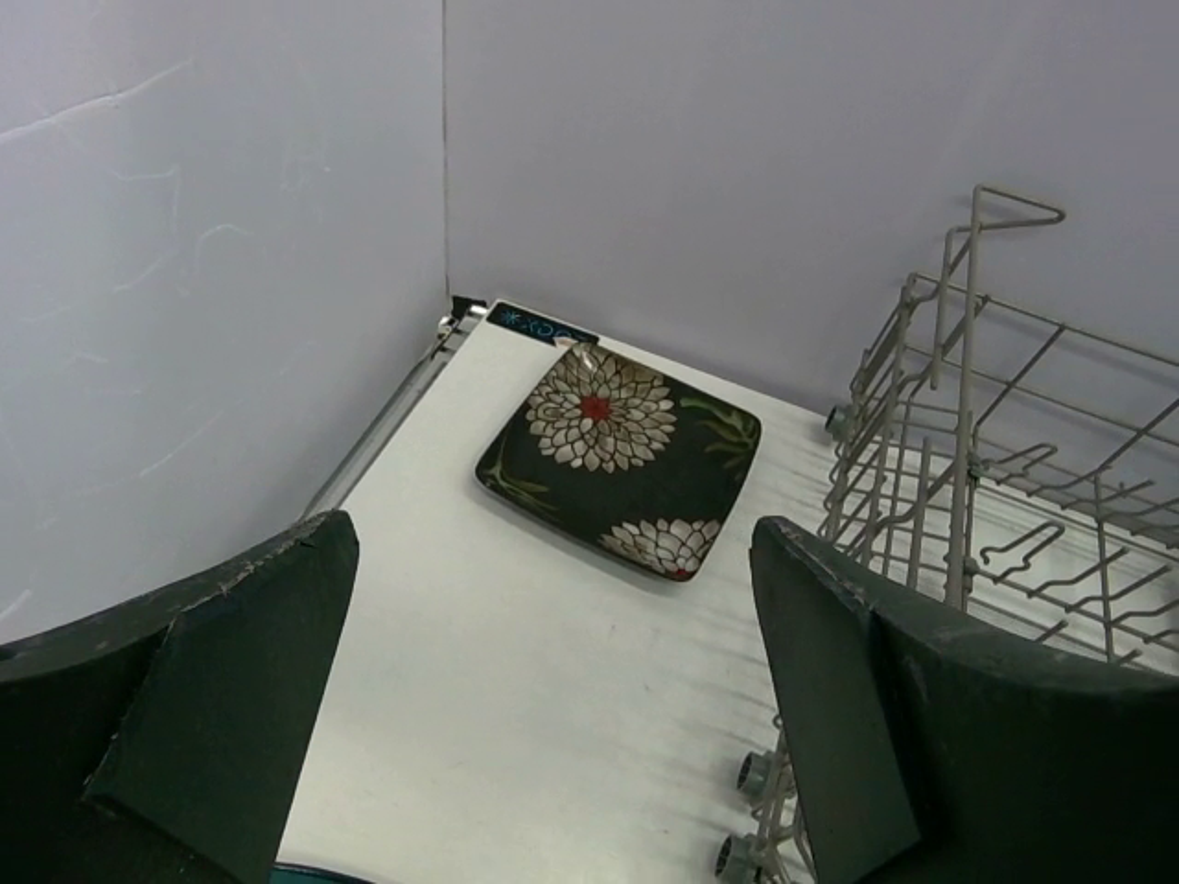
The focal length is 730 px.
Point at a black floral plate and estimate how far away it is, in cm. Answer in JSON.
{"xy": [616, 452], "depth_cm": 61.4}
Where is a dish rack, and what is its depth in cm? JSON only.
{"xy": [1004, 477], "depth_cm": 64.2}
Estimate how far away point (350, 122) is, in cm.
47.0
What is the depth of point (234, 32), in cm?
34.7
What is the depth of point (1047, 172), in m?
0.483
